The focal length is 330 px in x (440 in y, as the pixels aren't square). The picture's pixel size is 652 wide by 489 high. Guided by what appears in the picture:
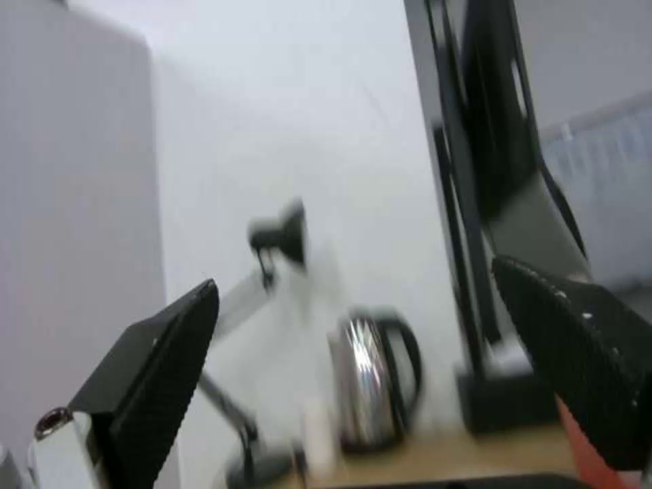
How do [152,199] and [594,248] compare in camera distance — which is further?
[594,248]

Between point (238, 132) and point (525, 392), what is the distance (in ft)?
3.02

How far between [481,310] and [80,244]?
3.599ft

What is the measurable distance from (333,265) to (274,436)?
1.329ft

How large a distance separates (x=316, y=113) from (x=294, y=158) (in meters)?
0.12

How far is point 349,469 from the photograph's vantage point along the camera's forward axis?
2.276ft

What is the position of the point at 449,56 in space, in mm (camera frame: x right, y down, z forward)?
(368, -441, 1005)

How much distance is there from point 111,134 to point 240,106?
15.07 inches

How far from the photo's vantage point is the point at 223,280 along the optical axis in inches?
40.33

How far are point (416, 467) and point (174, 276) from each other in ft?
2.74

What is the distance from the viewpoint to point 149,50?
1.16 meters

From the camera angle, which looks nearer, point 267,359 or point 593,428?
point 593,428

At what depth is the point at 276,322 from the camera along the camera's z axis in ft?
3.18

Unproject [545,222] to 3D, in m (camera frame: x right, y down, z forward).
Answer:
(1.091, -0.105, 1.676)

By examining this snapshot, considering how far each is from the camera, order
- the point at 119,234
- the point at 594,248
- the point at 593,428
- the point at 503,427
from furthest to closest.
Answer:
the point at 594,248
the point at 119,234
the point at 503,427
the point at 593,428

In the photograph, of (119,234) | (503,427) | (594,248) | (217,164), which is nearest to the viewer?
(503,427)

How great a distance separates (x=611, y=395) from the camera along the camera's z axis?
0.07 metres

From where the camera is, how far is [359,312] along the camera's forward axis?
79.9cm

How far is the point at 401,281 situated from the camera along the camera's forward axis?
87.4 cm

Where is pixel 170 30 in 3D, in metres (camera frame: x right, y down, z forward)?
(-0.549, -0.573, 1.148)

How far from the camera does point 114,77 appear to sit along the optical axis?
1.02m

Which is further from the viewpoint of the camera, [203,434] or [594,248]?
[594,248]

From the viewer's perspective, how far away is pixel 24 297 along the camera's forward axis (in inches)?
29.95
